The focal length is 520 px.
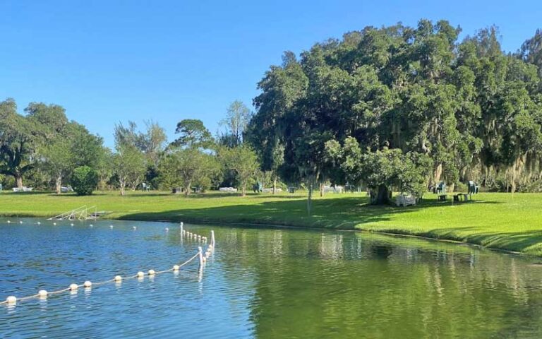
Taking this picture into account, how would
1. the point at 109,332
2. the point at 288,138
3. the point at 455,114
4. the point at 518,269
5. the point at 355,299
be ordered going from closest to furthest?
the point at 109,332 → the point at 355,299 → the point at 518,269 → the point at 455,114 → the point at 288,138

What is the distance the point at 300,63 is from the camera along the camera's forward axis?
6688 cm

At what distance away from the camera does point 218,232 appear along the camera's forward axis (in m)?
39.8

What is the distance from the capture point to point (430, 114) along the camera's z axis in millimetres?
37969

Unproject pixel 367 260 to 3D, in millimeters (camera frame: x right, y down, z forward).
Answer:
(4575, 4341, 24781)

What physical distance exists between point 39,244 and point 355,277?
20.5 m

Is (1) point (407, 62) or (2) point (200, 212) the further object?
(2) point (200, 212)

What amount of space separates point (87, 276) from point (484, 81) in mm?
35066

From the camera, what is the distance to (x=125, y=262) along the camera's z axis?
24.6 metres

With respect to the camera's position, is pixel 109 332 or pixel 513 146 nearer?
pixel 109 332

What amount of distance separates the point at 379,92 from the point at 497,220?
1284 cm

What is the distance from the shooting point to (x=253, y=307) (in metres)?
15.6

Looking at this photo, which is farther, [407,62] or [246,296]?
[407,62]

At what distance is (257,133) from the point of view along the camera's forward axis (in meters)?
54.4

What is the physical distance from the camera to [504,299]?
1644 centimetres

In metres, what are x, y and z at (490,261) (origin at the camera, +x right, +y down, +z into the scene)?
(10.26, 4.31, 24.44)

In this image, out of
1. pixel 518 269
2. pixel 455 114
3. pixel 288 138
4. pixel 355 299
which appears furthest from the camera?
pixel 288 138

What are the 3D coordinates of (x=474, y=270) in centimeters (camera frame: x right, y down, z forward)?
(861, 426, 2208)

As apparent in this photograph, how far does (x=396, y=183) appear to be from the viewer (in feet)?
123

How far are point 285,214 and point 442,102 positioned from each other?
59.7ft

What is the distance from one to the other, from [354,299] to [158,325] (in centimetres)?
639

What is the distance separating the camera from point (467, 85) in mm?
40844

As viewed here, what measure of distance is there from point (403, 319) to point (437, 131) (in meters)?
28.0
